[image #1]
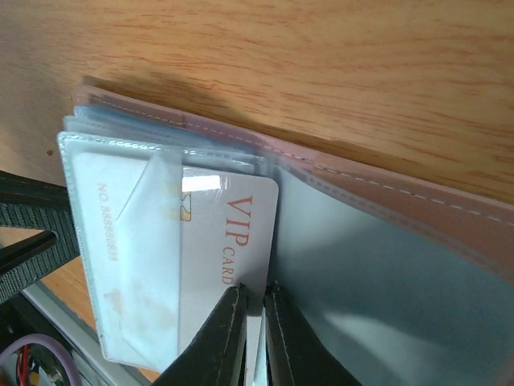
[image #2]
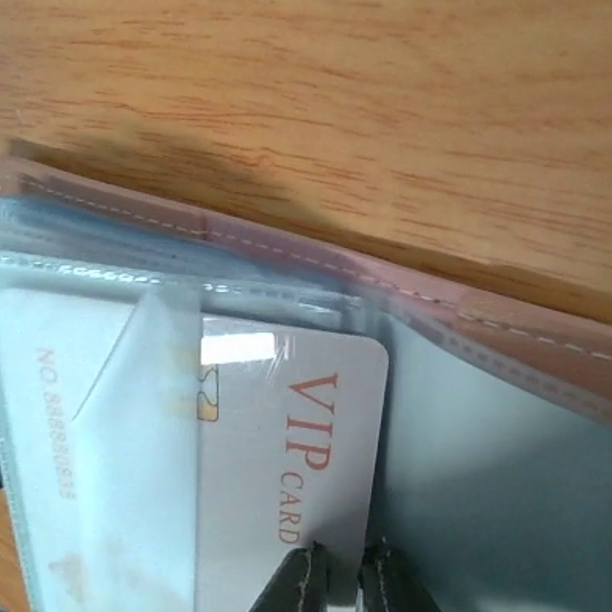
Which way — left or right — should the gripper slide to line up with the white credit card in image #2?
left
